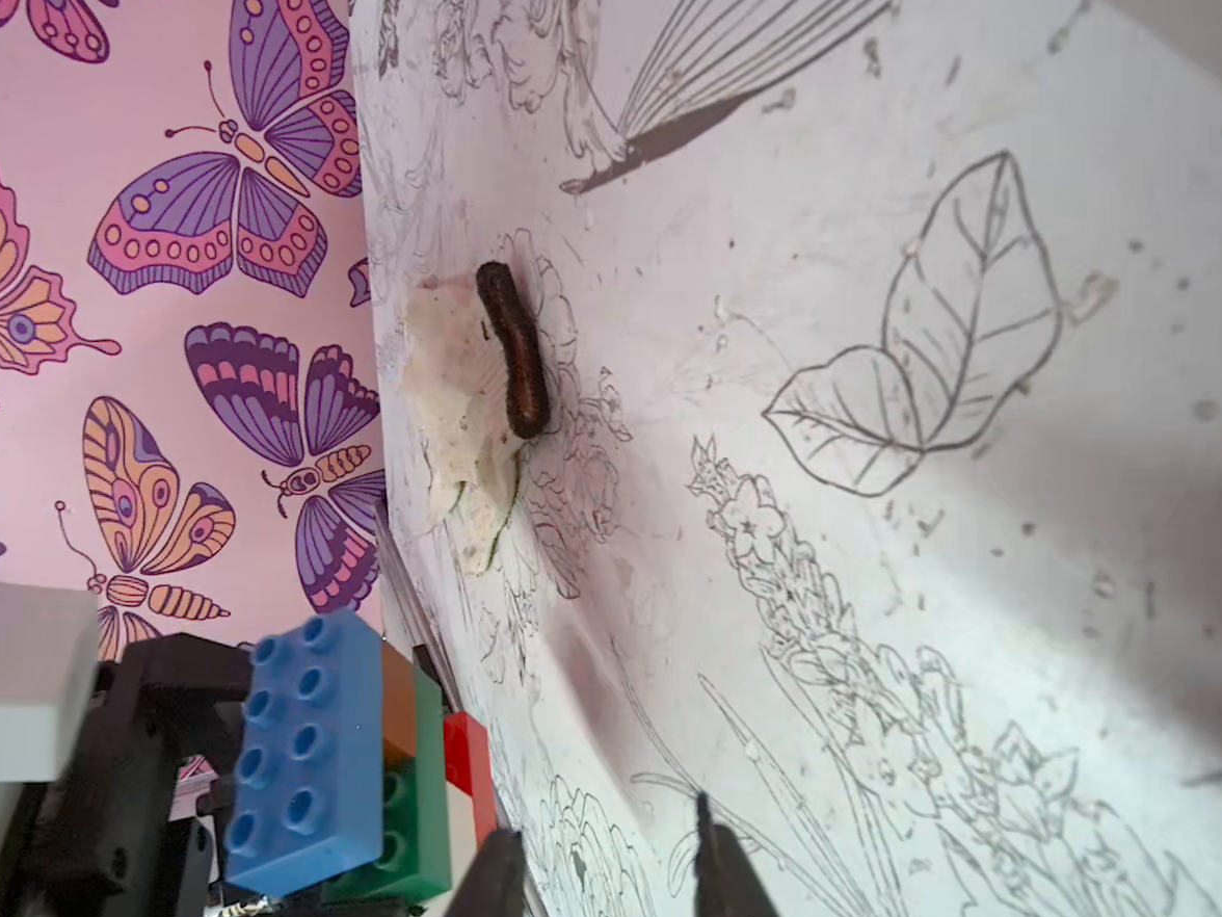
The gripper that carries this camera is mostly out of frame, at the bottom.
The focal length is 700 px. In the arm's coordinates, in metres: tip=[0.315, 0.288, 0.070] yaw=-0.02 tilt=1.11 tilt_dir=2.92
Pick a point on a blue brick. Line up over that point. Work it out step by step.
Blue brick: at (306, 775)
Where the gripper would land: (933, 733)
Offset right in the picture ~ -0.102 m
Offset up in the picture ~ -0.046 m
Picture right, in the arm's axes = (cos(yaw), sin(yaw)) = (cos(-0.02), sin(-0.02)) = (1.000, -0.020)
Picture up, in the arm's axes = (-sin(yaw), cos(yaw)) = (0.020, 1.000)
Move = offset right * picture right + offset up * picture up = -0.102 * (1.000, -0.020) + (-0.046) * (0.020, 1.000) = (-0.103, -0.044) m
Target = tip + move = (0.315, 0.288) + (-0.103, -0.044) = (0.212, 0.244) m
Length of the move = sqrt((-0.103)**2 + (-0.044)**2) = 0.112 m
Lined up already (within 0.02 m)? 0.112 >= 0.02, so no
